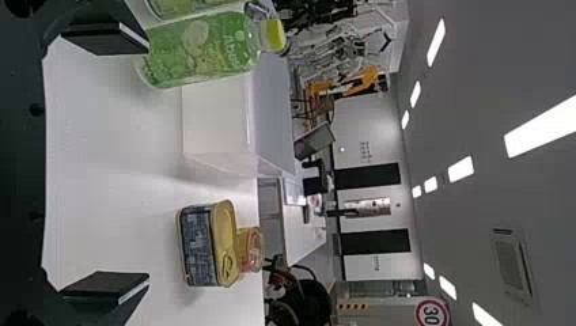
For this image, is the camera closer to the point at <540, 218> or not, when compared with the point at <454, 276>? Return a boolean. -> true
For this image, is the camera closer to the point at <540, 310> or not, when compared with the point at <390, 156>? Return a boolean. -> true
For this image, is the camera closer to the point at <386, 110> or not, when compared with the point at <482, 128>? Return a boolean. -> false
